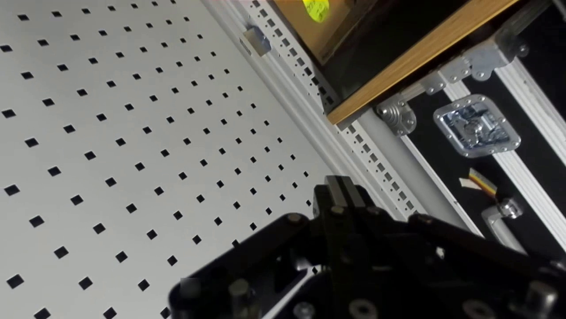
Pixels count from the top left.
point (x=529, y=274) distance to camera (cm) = 9.1
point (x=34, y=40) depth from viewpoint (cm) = 37.0
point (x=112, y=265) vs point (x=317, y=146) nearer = point (x=112, y=265)
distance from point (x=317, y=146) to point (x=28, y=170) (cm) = 42.8
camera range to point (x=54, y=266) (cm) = 29.5
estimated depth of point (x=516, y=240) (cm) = 55.2
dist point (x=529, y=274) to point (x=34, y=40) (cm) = 49.9
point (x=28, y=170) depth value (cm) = 31.5
